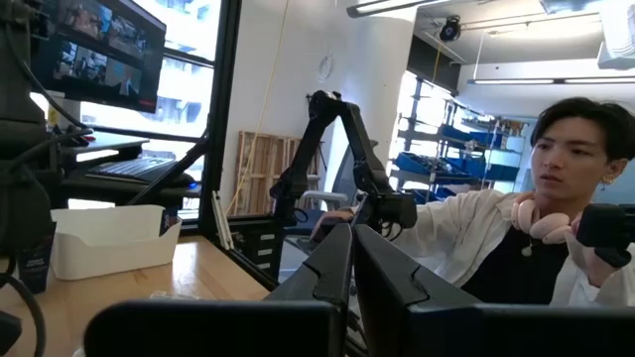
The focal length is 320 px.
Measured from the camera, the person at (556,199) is 0.58m away.
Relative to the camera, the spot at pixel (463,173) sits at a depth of 3.95m.
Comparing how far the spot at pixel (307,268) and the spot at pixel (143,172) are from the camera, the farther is the spot at pixel (143,172).
